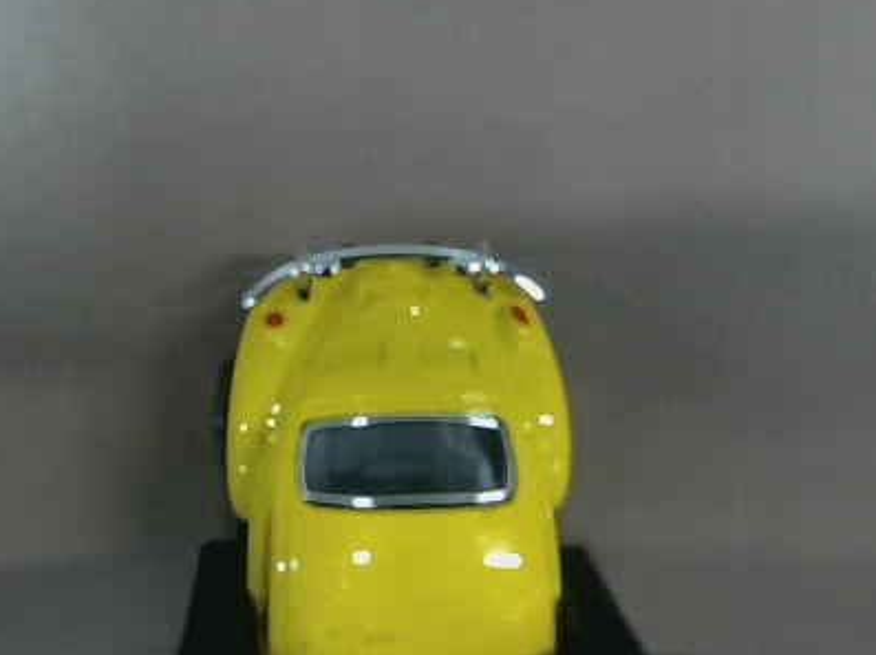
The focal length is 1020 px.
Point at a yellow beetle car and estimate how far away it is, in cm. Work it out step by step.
Position in the image: (398, 433)
Edges: (232, 505), (559, 505)
Apparent size = 559 − 232 = 327 px
Physical size ≈ 4.3 cm
Depth = focal length × physical size / apparent size = 1020 × 4.3 / 327 = 13.4 cm
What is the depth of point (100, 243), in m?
0.16
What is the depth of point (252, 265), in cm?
16.0
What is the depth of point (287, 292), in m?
0.15
